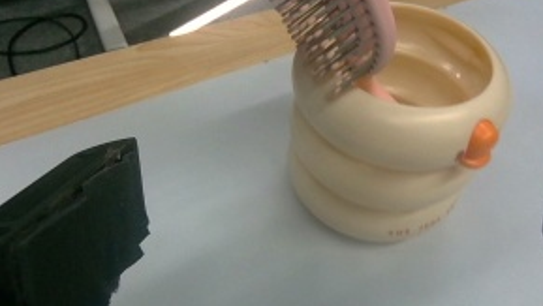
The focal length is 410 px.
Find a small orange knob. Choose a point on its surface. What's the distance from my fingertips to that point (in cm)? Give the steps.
Where the fingertips would meet: at (341, 168), depth ~ 11.4 cm
Small orange knob: at (476, 156), depth ~ 16.9 cm
Forward = object depth - fingertip depth = 16.9 - 11.4 = 5.5 cm
Right of the fingertips ~ 6.1 cm
Down from the fingertips ~ -0.1 cm
Total distance = sqrt(forward**2 + right**2 + down**2) = sqrt(5.5**2 + 6.1**2 + (-0.1)**2) = 8.2 cm
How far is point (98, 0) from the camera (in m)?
1.430
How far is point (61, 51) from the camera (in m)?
1.292
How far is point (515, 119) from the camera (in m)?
0.307
